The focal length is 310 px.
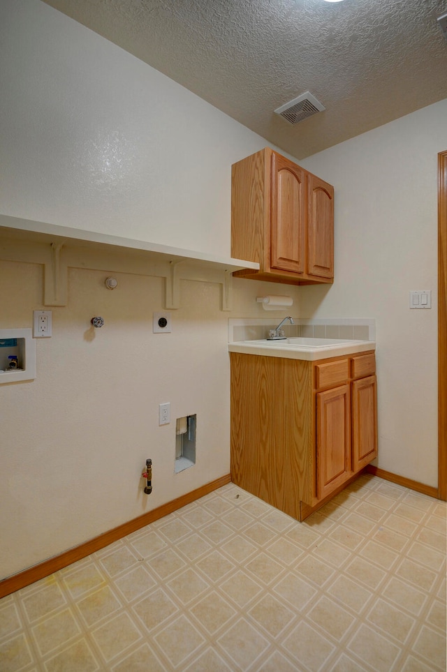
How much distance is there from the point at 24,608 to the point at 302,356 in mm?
1516

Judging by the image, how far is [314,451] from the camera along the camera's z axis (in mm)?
1579

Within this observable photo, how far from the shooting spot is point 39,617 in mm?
1122

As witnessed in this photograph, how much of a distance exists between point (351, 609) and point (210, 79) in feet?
8.26

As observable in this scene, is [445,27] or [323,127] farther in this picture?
[323,127]

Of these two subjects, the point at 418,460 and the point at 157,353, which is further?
the point at 418,460

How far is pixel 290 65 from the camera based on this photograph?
159cm

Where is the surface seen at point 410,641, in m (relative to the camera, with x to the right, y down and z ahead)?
(0.62, 1.02, 1.04)

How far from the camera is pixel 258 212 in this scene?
1.84 m

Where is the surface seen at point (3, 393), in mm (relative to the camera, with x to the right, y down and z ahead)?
(-844, 220, 1199)

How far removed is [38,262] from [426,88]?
2.21m

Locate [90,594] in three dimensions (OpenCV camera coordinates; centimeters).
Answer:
(-52, 101, 122)

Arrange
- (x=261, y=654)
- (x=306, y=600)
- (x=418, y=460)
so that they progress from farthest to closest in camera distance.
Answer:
1. (x=418, y=460)
2. (x=306, y=600)
3. (x=261, y=654)

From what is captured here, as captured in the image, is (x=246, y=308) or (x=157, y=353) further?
(x=246, y=308)

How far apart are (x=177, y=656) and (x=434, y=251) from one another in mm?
2271

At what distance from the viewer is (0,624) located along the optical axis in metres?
1.09

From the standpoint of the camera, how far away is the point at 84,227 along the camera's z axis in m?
1.39

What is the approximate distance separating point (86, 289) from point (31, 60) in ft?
3.00

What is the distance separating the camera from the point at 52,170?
1.30 meters

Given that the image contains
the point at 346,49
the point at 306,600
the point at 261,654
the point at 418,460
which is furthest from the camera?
the point at 418,460

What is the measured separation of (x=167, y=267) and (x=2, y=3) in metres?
1.15

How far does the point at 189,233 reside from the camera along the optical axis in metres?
1.79

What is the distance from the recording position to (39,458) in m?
1.29
